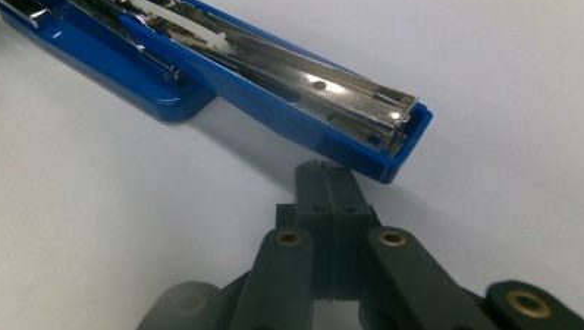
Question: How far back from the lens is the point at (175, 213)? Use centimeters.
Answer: 11.1 cm

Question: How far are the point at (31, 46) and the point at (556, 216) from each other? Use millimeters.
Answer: 238 mm

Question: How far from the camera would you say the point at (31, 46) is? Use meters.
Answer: 0.155 m

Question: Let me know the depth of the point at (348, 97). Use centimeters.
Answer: 8.9 cm

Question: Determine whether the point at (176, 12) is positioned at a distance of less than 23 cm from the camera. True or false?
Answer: True

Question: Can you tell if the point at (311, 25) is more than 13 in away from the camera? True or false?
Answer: False

